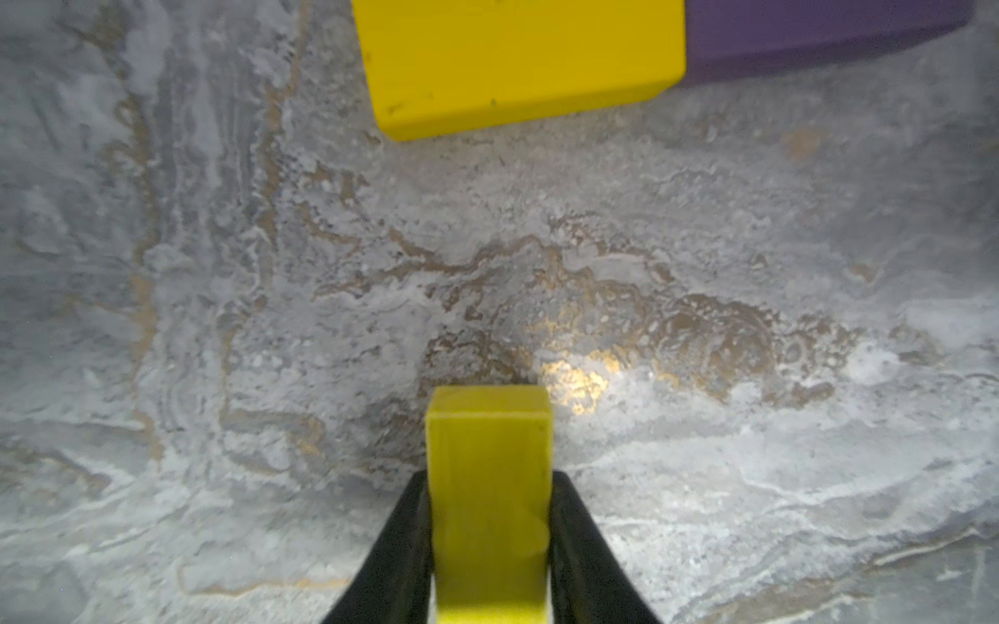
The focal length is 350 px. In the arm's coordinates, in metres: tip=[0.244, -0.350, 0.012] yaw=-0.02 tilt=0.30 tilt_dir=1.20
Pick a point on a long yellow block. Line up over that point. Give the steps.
Long yellow block: at (489, 432)
Spot straight below the gripper: (492, 493)
Error right in the picture ≈ -0.003 m
Error up in the picture ≈ 0.026 m
Picture right, in the arm's axes = (cos(yaw), sin(yaw)) = (cos(-0.02), sin(-0.02)) = (1.000, -0.020)
Picture up, in the arm's axes = (-sin(yaw), cos(yaw)) = (0.020, 1.000)
Move = error right · picture right + error up · picture up = -0.003 · (1.000, -0.020) + 0.026 · (0.020, 1.000) = (-0.002, 0.026) m
Target = tip + move = (0.244, -0.350) + (-0.002, 0.026) = (0.242, -0.324) m
Length of the move = √((-0.002)² + 0.026²) = 0.026 m
Lined up before the move (within 0.02 m)? 0.026 ≥ 0.02, so no
